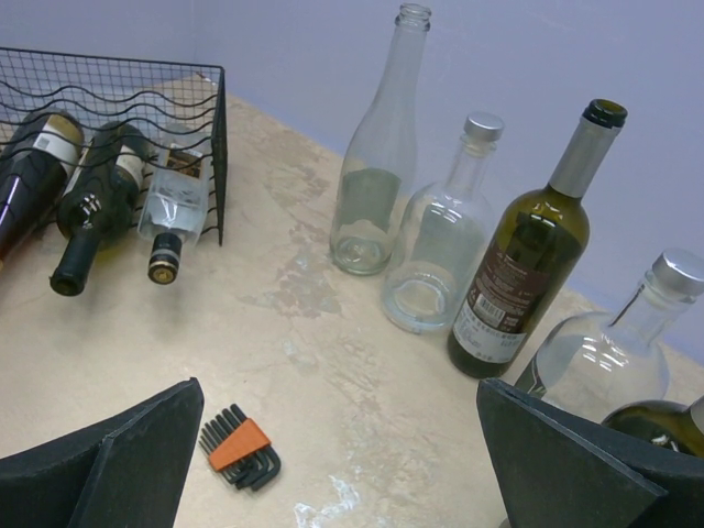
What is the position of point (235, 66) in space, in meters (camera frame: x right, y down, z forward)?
(-0.220, -0.373, 0.902)

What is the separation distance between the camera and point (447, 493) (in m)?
0.412

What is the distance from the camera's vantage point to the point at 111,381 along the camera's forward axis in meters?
0.439

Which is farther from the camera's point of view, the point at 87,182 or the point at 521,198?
the point at 87,182

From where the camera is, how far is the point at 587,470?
0.081 m

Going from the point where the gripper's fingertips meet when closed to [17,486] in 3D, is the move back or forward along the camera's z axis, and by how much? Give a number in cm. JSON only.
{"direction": "back", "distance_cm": 8.5}

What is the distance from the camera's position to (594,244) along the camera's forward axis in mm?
613

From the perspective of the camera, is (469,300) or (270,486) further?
(469,300)

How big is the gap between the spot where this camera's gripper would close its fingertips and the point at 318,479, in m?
0.297

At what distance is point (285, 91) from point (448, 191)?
497 millimetres

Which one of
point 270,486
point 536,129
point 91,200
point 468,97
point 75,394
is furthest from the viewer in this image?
point 468,97

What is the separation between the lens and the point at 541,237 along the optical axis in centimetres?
38.9

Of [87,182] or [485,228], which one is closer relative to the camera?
[485,228]

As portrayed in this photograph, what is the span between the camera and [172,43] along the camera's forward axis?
3.002 feet

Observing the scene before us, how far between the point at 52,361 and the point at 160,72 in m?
0.674

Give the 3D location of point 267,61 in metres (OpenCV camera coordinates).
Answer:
(-0.149, -0.358, 0.842)

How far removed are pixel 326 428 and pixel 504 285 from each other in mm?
208

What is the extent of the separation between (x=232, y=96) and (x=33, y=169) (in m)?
0.458

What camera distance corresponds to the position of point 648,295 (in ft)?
1.043

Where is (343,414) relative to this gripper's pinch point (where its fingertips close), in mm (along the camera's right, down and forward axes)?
(-4, 105, 307)

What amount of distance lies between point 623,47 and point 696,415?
0.426 meters

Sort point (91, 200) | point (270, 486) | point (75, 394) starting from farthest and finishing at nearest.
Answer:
point (91, 200) → point (75, 394) → point (270, 486)

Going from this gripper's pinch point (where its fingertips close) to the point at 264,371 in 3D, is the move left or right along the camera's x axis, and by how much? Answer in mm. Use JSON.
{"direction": "left", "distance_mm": 84}

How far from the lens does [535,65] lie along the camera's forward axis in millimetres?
568

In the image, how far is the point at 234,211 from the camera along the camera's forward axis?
655 millimetres

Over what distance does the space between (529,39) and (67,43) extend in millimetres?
715

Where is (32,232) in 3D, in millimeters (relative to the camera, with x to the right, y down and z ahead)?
(-383, -37, 563)
